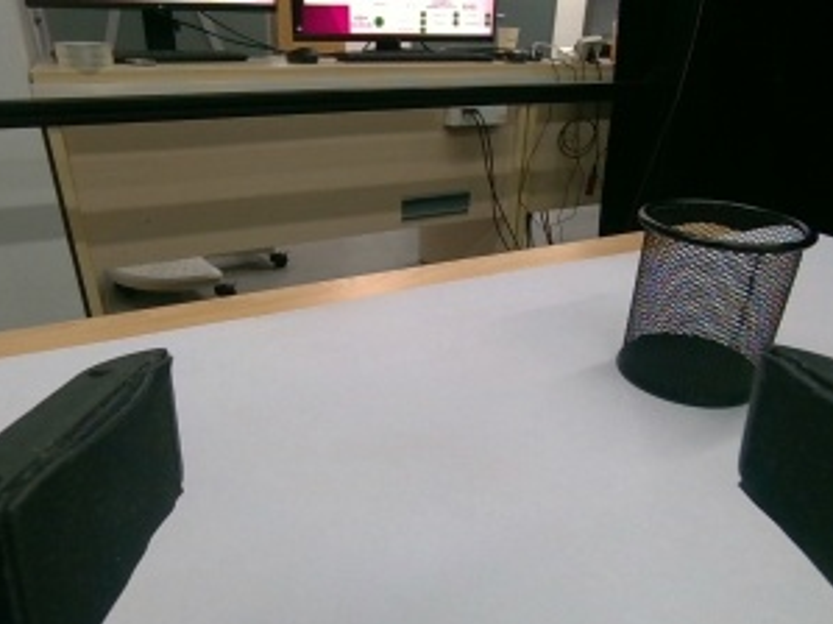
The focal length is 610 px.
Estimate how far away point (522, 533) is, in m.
0.25
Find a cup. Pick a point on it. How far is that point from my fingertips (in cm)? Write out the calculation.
Where the fingertips would meet: pixel (448, 374), depth ≈ 11.4 cm
Cup: pixel (722, 246), depth ≈ 30.0 cm
Forward = object depth - fingertip depth = 30.0 - 11.4 = 18.6 cm
Right of the fingertips ≈ 15.3 cm
Down from the fingertips ≈ -5.1 cm
Distance = sqrt(forward^2 + right^2 + down^2) = sqrt(18.6^2 + 15.3^2 + (-5.1)^2) = 24.6 cm
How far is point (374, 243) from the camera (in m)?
2.49
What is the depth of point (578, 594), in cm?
22.5
